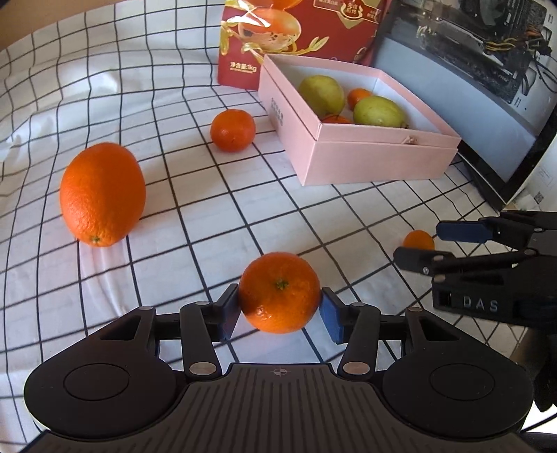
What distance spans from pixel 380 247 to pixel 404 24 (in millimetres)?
460

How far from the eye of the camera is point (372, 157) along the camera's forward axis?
0.229 metres

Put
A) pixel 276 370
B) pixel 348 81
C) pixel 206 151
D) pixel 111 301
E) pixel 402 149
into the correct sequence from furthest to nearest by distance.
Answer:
1. pixel 348 81
2. pixel 206 151
3. pixel 402 149
4. pixel 111 301
5. pixel 276 370

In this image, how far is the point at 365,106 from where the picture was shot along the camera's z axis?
0.920 feet

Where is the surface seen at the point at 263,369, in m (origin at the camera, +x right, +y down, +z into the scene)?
(-0.004, 0.037, 0.061)

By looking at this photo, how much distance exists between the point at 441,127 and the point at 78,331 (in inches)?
16.61

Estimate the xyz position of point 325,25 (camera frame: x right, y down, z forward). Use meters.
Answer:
(0.067, -0.288, 0.280)

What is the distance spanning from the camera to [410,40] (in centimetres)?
35.7

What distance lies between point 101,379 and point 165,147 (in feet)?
0.828

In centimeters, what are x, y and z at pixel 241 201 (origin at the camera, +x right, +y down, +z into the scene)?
(-3.1, -2.3, 21.9)

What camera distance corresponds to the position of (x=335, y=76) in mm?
339

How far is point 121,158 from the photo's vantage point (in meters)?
0.154

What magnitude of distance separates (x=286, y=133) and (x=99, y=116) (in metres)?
0.253

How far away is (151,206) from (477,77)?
0.476 meters

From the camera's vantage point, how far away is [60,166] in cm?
21.8

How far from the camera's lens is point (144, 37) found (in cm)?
27.6

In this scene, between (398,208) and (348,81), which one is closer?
(398,208)

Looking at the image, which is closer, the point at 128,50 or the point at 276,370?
the point at 276,370

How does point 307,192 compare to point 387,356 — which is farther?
point 307,192

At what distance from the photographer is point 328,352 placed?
15.3cm

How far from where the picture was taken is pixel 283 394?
2.05 inches

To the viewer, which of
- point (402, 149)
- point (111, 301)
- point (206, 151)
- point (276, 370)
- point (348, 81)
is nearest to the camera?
point (276, 370)

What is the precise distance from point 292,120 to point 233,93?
0.544 feet
